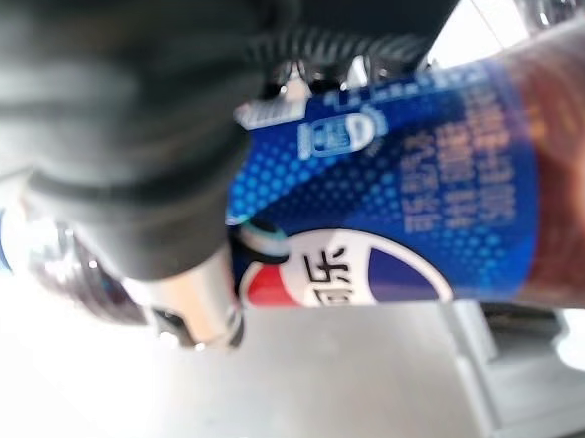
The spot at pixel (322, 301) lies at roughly 86 mm from the camera.
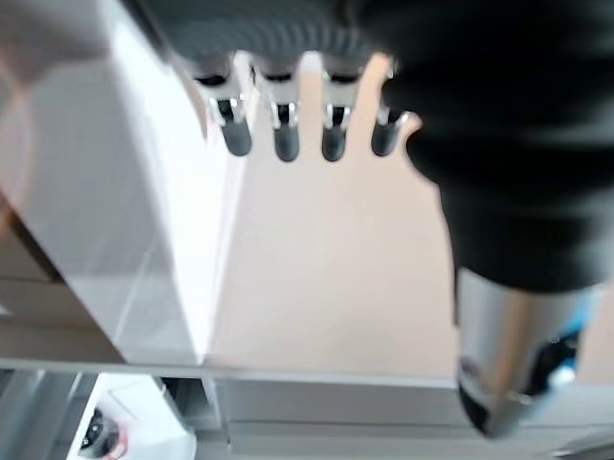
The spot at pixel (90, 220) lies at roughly 126 mm from the camera.
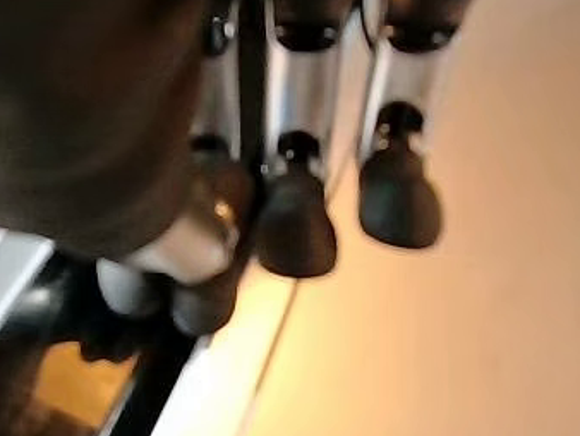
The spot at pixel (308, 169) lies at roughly 136 mm from the camera.
